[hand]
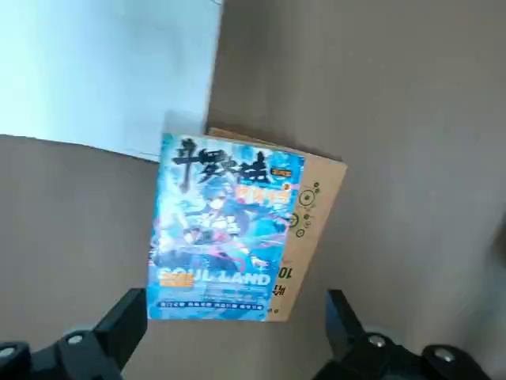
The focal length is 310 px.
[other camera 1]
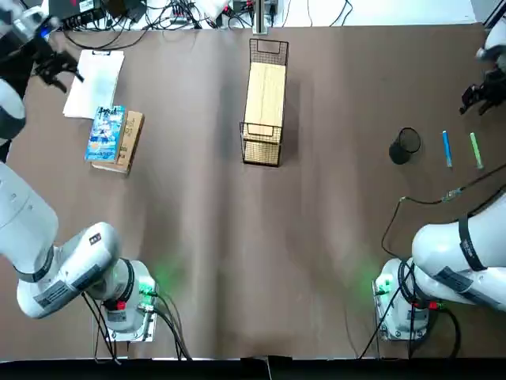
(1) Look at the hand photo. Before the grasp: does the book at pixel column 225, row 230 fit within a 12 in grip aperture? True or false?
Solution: true
